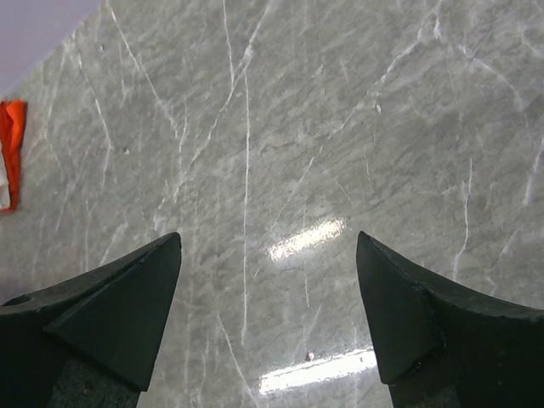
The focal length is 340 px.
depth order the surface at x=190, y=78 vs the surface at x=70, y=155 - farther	surface at x=70, y=155
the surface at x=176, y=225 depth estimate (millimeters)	440
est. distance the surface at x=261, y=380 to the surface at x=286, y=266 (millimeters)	128
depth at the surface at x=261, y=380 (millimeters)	363
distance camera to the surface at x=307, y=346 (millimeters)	345
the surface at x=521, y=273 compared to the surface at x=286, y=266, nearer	surface at x=521, y=273
